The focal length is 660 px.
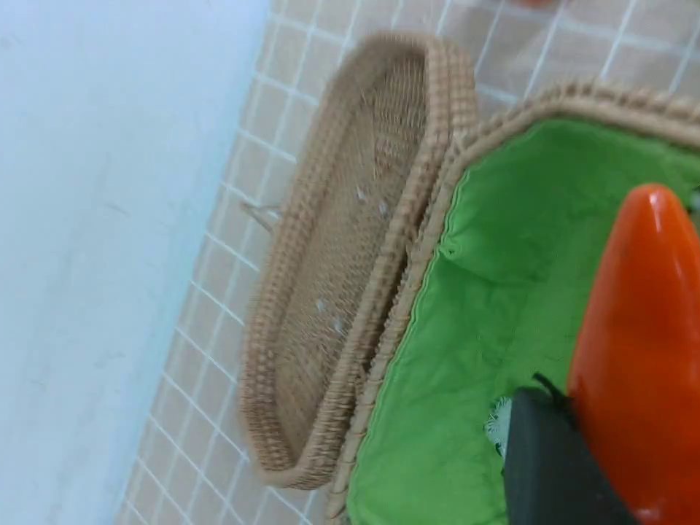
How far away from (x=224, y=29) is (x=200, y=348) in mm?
264

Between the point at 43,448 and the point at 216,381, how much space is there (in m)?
0.159

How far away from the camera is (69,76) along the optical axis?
1.521 feet

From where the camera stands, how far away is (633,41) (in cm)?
34.6

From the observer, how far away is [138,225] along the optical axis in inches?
21.62

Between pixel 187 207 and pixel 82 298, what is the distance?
0.370 ft

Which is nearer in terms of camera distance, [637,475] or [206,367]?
[637,475]

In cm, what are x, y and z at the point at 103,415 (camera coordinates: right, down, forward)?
(-22.2, 13.8, 60.2)

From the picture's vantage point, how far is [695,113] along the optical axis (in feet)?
0.641

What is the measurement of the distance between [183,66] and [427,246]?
33.0 cm

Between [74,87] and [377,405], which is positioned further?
[74,87]

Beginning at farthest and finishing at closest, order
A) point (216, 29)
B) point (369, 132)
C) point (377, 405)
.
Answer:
point (216, 29), point (369, 132), point (377, 405)

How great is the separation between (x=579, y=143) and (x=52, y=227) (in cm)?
40.2

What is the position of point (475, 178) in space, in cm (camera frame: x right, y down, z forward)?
(4.9, -3.3, 25.6)

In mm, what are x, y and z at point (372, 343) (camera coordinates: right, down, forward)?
(11, 37, 300)

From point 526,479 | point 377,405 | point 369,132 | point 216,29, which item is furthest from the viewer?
point 216,29

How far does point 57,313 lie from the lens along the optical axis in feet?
1.734

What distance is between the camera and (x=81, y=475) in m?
0.610

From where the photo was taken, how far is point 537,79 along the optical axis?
1.253 ft

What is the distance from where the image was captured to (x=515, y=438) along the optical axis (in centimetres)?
10.7

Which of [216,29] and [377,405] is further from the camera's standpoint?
[216,29]

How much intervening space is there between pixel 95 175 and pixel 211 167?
0.102 metres

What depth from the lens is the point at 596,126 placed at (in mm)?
218
